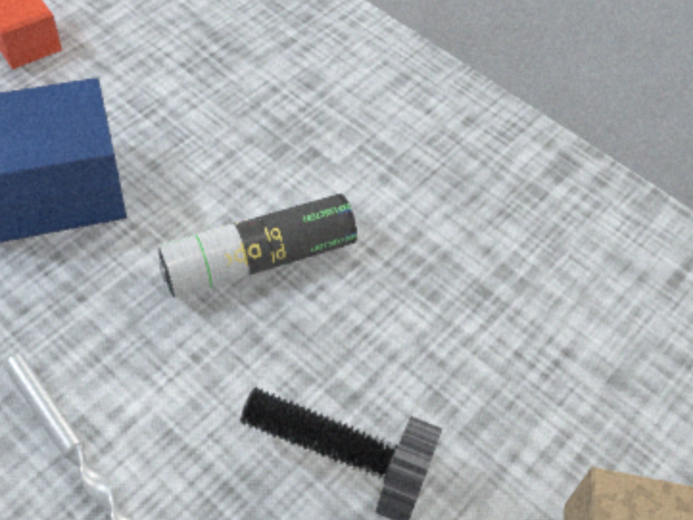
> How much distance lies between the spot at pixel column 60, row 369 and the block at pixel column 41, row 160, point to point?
around 7 centimeters
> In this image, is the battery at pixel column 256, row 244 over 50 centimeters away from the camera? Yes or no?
no
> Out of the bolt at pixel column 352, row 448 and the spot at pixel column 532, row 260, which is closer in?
the bolt at pixel column 352, row 448
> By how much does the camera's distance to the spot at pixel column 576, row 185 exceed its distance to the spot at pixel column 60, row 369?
around 6 centimeters
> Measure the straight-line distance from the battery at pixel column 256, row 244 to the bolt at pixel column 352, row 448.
around 8 centimeters
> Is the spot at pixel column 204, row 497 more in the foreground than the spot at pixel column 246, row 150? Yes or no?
yes
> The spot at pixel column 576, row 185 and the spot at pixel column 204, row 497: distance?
around 18 centimeters
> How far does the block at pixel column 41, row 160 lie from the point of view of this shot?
around 29 centimeters
